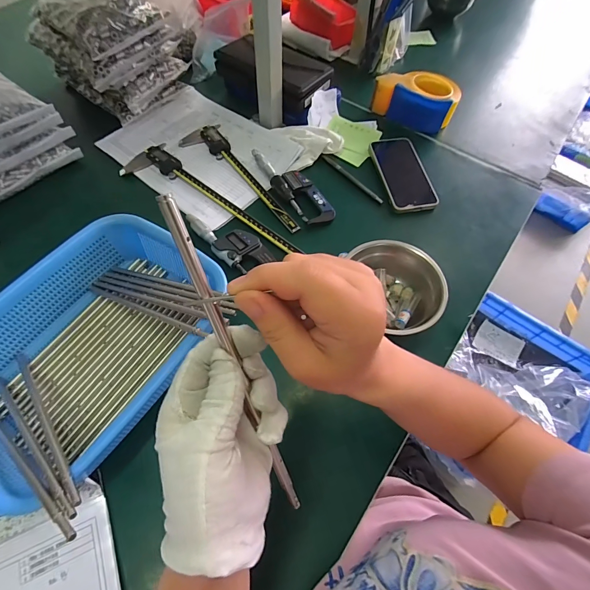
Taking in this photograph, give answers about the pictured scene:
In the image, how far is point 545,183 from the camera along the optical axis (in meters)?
1.35

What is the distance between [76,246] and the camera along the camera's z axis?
39.9 centimetres

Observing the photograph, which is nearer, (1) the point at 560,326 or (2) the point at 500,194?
(2) the point at 500,194

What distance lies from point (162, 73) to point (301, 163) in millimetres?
298

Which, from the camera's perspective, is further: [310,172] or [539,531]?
[310,172]

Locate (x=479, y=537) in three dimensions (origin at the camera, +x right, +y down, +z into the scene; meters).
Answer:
(0.123, 0.162, 0.223)

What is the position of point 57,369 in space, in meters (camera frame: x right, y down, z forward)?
(-0.274, 0.086, 0.386)

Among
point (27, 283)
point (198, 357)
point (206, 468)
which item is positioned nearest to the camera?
point (206, 468)

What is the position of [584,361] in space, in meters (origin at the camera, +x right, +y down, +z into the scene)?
(0.640, 0.146, 0.739)

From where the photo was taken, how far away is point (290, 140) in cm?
55.1

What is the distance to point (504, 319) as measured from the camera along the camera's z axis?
810 millimetres

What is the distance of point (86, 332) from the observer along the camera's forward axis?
41.0 centimetres

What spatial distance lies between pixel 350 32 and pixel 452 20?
0.948ft

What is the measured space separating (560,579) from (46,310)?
0.51 metres

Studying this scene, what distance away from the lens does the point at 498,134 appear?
2.053ft

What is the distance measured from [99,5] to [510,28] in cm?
191.1

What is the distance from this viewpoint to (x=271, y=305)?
0.16 meters

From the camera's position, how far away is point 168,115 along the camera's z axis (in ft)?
1.99

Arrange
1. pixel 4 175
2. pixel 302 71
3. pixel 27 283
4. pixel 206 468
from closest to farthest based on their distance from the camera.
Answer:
pixel 206 468
pixel 27 283
pixel 4 175
pixel 302 71

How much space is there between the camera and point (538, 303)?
1.31 m

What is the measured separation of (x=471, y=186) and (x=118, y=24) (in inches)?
23.26

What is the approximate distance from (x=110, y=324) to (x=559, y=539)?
0.46 metres

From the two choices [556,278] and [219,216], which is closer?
[219,216]
